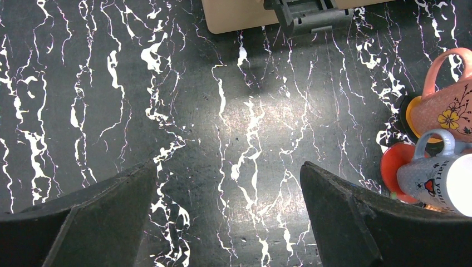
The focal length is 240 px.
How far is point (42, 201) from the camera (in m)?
0.306
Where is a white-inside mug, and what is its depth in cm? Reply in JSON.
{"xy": [434, 178], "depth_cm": 26.3}
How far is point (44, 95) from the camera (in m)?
0.315
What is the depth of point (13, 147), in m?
0.308
